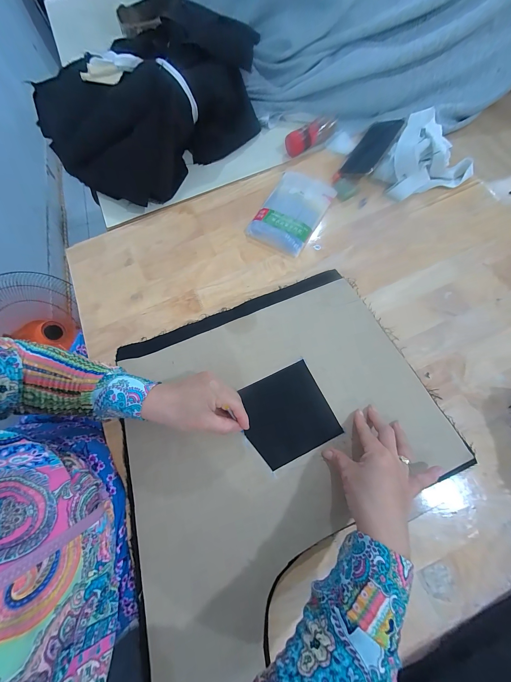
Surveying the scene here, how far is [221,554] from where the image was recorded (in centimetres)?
31.2

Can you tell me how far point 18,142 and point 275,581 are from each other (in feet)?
7.134

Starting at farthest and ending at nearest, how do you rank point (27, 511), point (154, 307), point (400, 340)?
point (154, 307) → point (400, 340) → point (27, 511)

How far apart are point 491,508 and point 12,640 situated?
477 millimetres

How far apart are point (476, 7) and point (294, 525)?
0.910 m

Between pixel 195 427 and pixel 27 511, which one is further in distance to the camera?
pixel 195 427

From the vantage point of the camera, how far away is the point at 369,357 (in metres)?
0.382

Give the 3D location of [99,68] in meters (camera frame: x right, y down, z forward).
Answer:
(-0.321, -0.560, 0.522)

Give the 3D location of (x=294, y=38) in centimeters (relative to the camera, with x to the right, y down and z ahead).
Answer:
(8.1, -62.9, 52.9)

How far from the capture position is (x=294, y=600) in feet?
0.983

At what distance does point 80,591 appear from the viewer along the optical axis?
20.5cm

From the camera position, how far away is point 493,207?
1.555ft

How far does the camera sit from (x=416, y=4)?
47.9 cm

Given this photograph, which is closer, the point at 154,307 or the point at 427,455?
the point at 427,455

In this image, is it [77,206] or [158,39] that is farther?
[77,206]

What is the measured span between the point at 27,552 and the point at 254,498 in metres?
0.225

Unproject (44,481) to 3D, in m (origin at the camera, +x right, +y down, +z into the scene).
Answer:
(-0.185, 0.123, 0.224)

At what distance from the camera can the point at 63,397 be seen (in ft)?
0.979

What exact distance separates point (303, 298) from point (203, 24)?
0.560m

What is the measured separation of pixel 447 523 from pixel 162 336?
469mm

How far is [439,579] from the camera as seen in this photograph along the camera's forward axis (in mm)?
302

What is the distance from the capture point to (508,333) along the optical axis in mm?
391

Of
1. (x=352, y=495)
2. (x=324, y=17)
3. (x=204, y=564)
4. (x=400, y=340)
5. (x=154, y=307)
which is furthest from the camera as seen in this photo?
(x=324, y=17)
